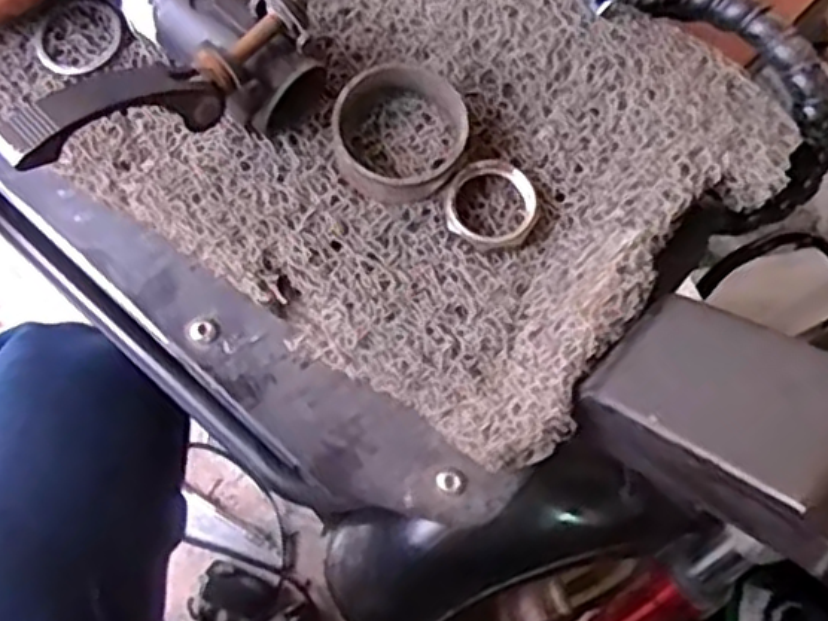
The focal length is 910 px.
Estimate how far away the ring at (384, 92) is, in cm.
34.7
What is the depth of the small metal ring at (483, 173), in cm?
34.1
